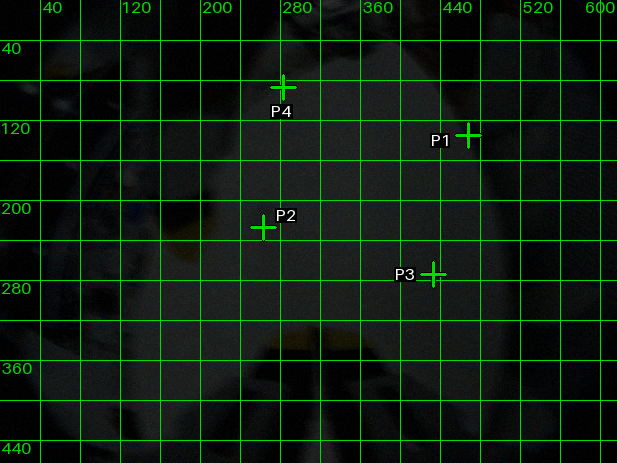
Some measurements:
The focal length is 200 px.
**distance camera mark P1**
That's 176 mm.

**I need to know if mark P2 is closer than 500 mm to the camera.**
Yes

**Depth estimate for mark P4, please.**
Depth: 587 mm.

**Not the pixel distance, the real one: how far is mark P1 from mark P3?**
Around 180 mm.

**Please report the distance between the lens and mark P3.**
Roughly 152 mm.

